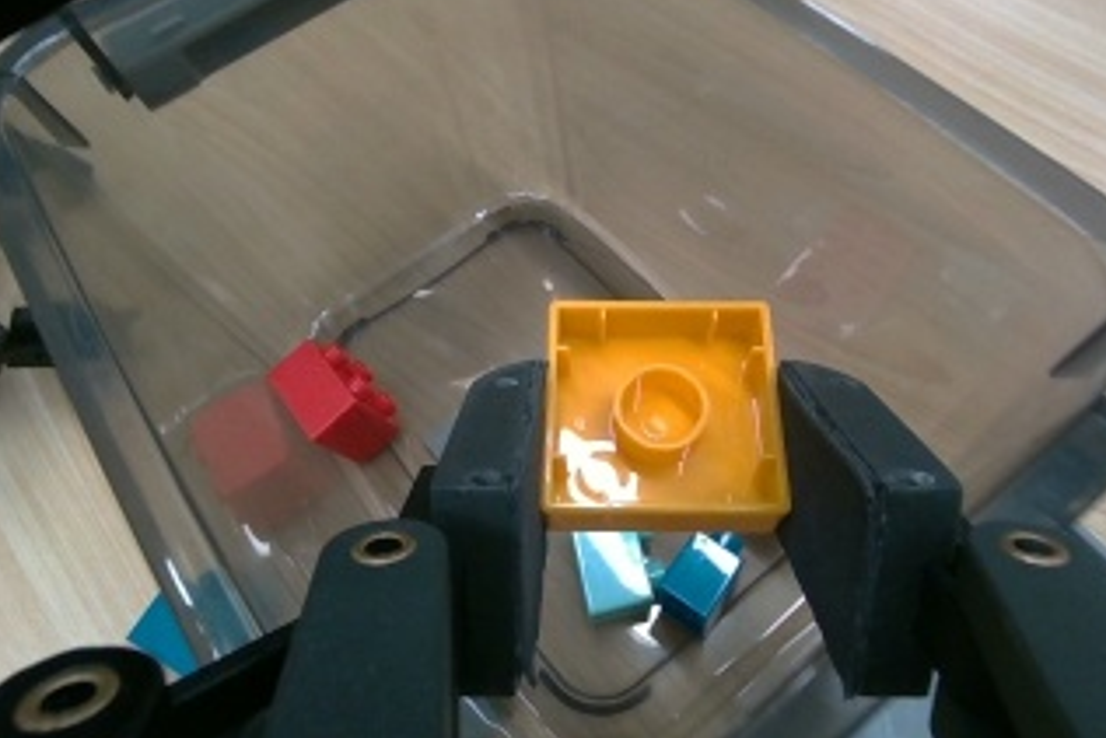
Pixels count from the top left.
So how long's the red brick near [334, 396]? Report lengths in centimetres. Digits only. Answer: 4.3
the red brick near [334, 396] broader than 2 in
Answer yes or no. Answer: No.
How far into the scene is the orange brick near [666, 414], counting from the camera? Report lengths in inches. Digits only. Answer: 3.8
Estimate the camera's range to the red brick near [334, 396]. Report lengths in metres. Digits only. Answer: 0.237
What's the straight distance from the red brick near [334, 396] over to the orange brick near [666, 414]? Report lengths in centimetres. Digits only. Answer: 16.8
